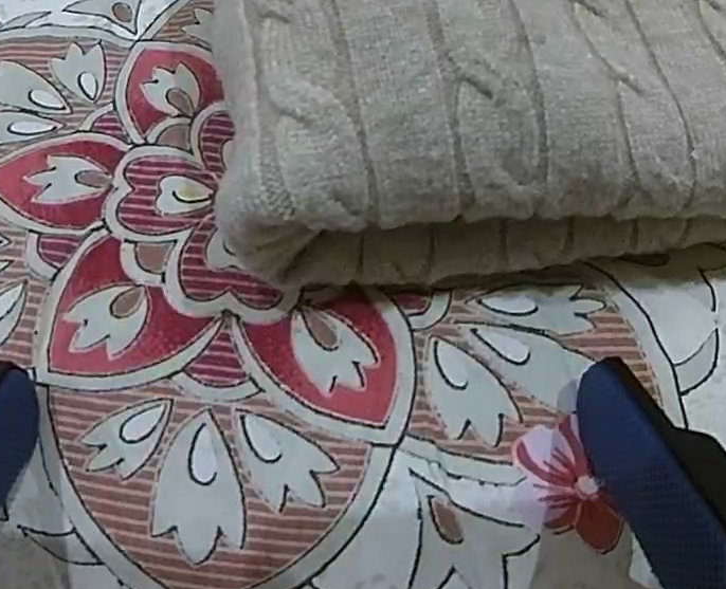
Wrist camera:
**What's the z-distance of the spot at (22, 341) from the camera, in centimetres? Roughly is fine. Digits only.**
12

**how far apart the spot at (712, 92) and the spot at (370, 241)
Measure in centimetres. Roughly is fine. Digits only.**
7

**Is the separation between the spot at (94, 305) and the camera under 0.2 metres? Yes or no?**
Yes

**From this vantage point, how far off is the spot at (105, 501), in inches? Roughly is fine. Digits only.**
4

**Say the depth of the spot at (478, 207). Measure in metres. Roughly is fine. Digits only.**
0.10

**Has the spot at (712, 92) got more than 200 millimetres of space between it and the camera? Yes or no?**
No

